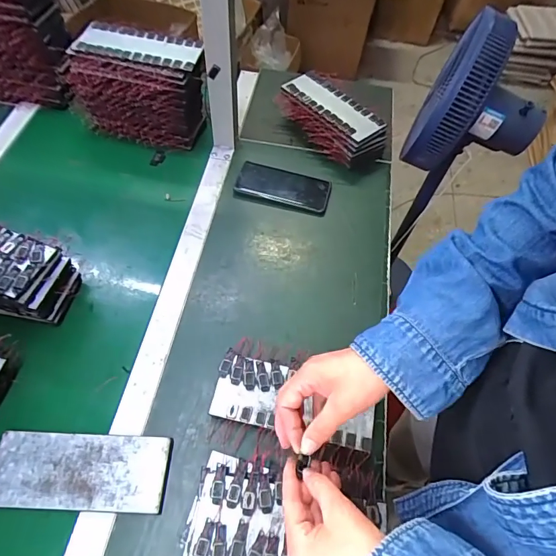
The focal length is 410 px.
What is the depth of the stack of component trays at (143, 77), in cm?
73.4
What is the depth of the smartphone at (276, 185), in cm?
72.6
